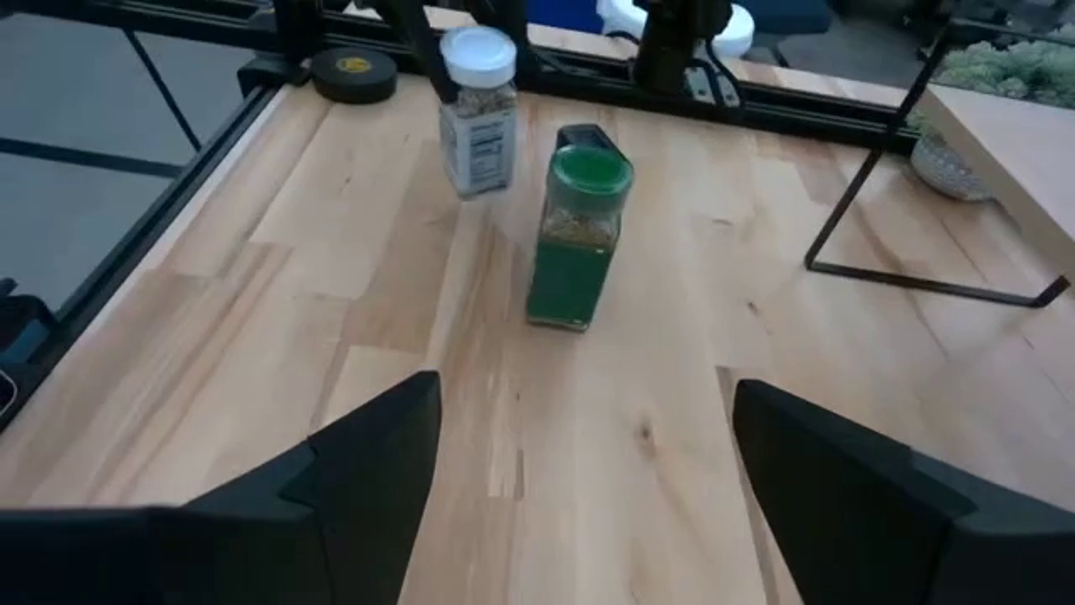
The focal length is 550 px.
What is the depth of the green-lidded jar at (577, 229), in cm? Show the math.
Physical span ~ 4.1 cm
Opposite edges: (542, 222), (617, 238)
Apparent span = sqrt((617 - 542)**2 + (238 - 222)**2) = 77 px
Depth = focal length * physical span / apparent span = 550 * 4.1 / 77 = 29.3 cm
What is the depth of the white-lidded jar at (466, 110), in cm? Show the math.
Physical span ~ 4.6 cm
Opposite edges: (440, 110), (516, 110)
Apparent span = 516 - 440 = 76 px
Depth = focal length * physical span / apparent span = 550 * 4.6 / 76 = 33.3 cm
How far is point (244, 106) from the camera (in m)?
0.469
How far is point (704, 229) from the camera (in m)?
0.445
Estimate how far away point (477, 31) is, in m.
0.322
